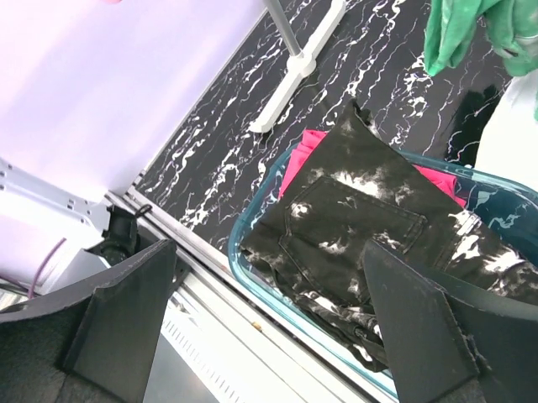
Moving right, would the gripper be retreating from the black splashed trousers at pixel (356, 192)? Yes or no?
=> No.
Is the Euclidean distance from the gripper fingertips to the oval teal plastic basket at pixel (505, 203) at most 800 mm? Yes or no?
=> Yes.
